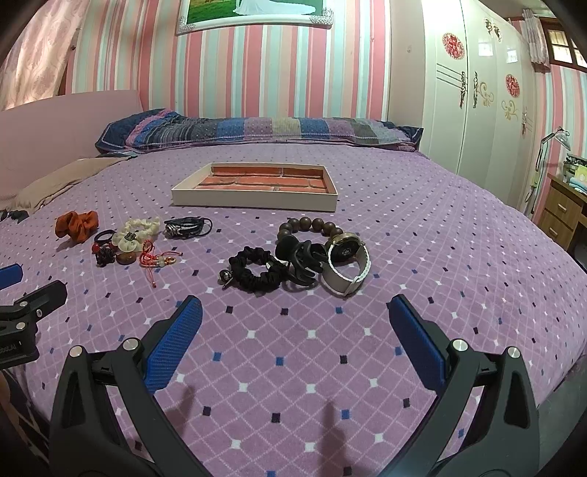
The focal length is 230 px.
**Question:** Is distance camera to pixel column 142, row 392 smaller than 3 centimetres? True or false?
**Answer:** false

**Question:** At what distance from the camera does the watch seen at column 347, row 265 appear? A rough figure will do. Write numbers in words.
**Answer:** twenty-seven centimetres

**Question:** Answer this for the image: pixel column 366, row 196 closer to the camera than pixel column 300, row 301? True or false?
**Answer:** false

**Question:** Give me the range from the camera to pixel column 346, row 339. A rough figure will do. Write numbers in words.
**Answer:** eighteen centimetres

